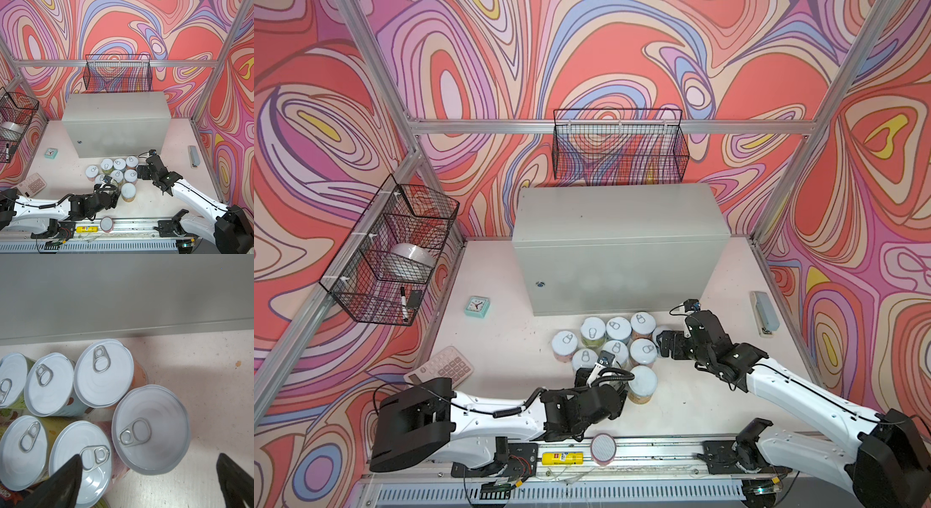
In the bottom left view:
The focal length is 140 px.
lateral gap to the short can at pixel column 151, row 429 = Right by 0.5 cm.
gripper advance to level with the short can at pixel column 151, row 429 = 3.7 cm.
